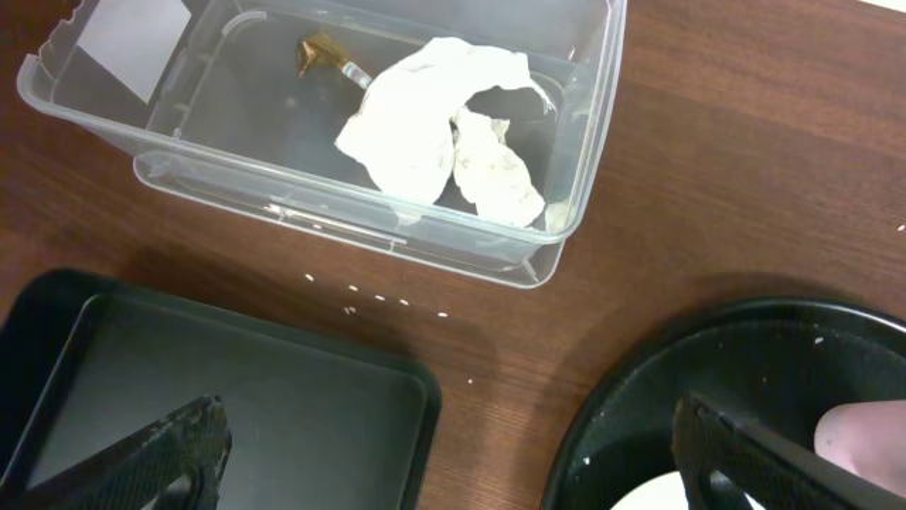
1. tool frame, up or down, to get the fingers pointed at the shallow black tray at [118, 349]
down
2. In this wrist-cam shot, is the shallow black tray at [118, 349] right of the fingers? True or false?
false
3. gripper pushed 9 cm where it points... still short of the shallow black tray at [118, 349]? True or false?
true
